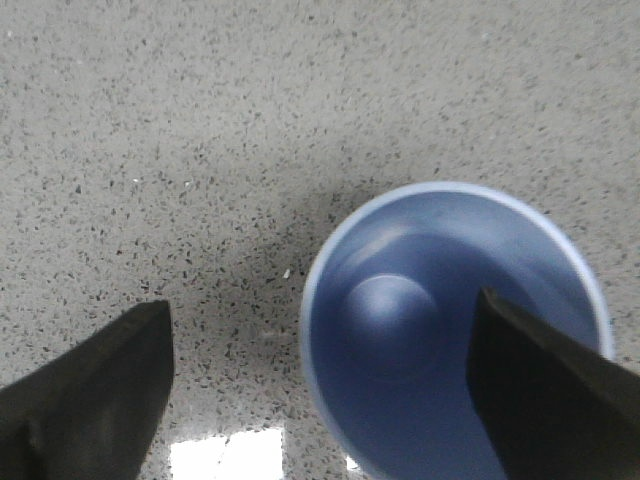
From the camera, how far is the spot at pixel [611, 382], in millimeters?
approx. 73mm
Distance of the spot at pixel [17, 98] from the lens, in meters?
approx. 0.247m
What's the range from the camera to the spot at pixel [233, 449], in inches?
approx. 8.4in
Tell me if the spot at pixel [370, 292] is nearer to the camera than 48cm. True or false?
true
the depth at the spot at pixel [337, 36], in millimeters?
approx. 258mm
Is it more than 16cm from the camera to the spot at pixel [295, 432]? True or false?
true
